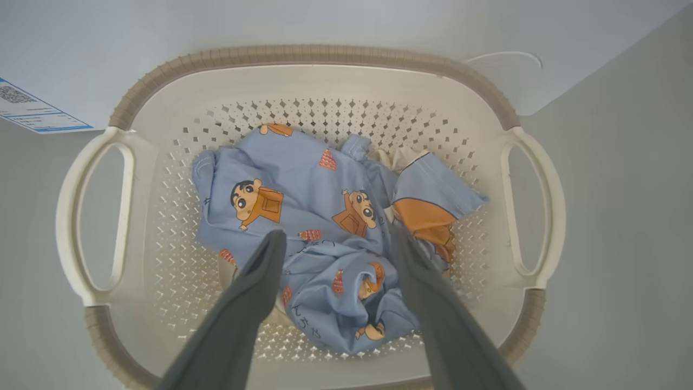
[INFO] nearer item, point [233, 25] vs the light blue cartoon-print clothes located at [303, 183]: point [233, 25]
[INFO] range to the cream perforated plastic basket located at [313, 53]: 7.3 in
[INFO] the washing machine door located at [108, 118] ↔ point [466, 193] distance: not in frame
